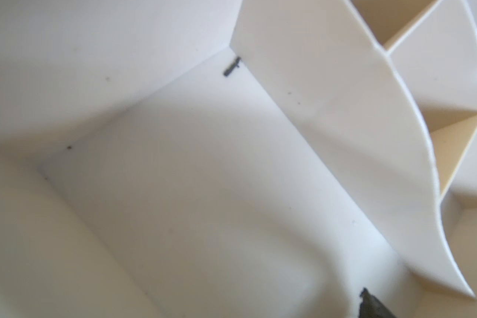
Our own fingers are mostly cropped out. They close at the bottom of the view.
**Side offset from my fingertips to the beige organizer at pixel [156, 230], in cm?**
left by 3.6 cm

